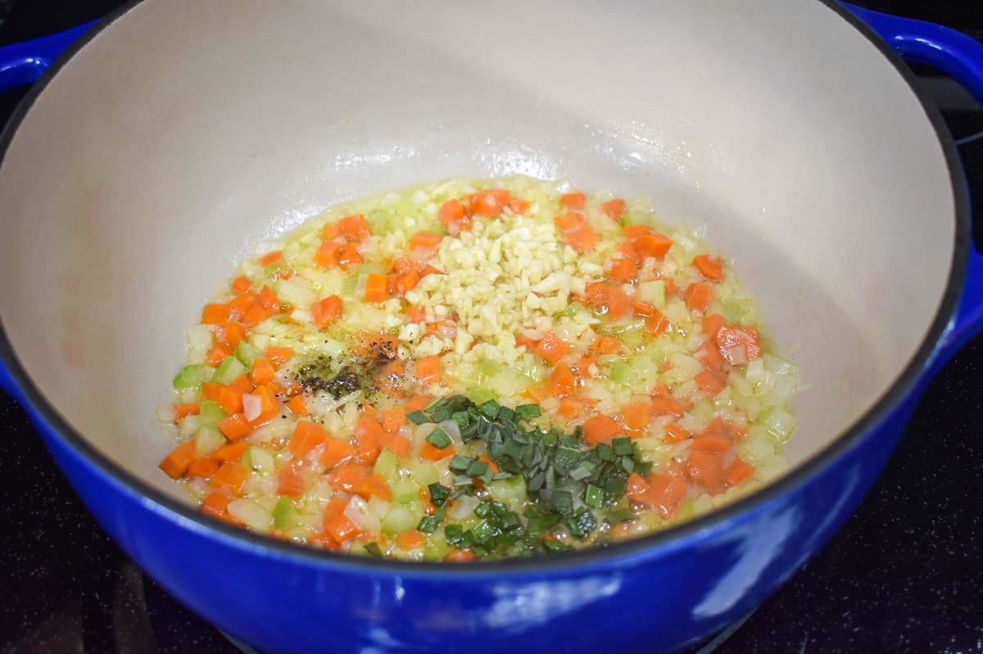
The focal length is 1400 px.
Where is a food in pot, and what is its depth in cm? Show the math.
Location: (478, 378)
Endpoints: (159, 412), (788, 363)
Apparent span = sqrt((788 - 159)^2 + (412 - 363)^2) = 631 px
Actual span: about 20.5 cm
Depth = focal length * actual span / apparent span = 1400 * 20.5 / 631 = 45.5 cm
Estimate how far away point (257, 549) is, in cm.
31.7
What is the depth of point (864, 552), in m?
0.417
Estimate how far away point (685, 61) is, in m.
0.492
